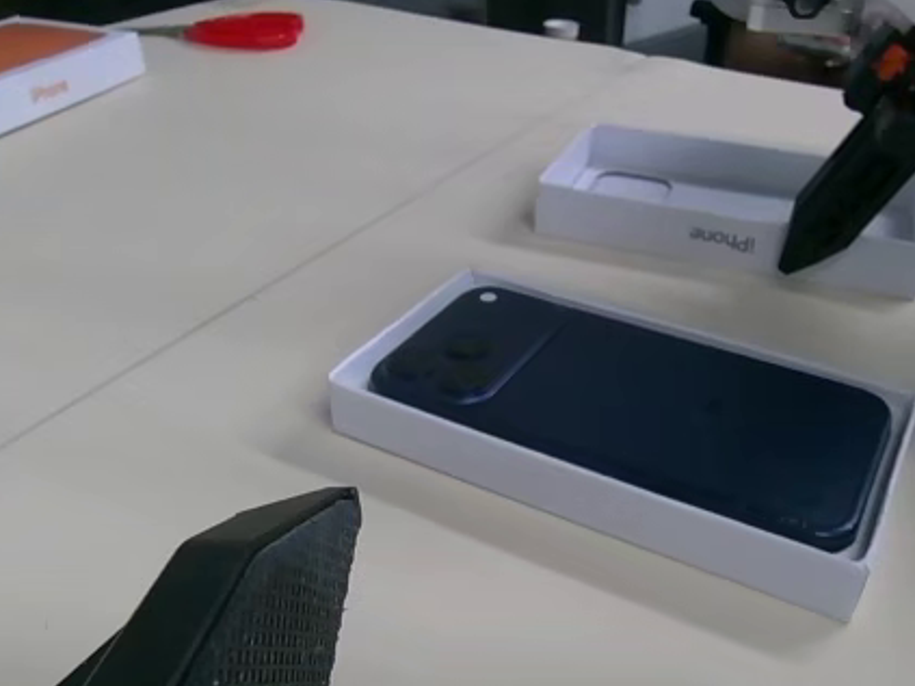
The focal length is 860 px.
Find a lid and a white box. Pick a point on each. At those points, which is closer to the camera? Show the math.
Lid: pixel (704, 241), depth ≈ 39.0 cm
White box: pixel (593, 505), depth ≈ 24.6 cm
Compare the depths: 24.6 < 39.0
Closer to the camera: white box
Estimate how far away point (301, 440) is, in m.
0.277
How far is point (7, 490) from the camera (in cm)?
25.2
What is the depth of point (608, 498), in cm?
24.3
